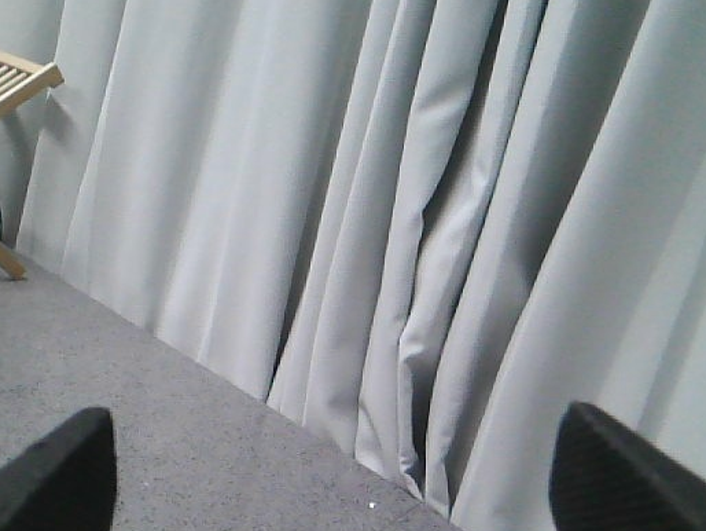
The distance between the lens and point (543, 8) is 543 mm.
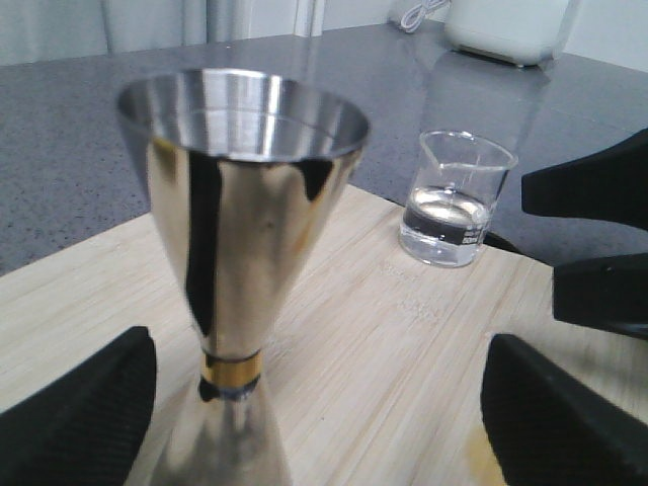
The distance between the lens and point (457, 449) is 171 mm.
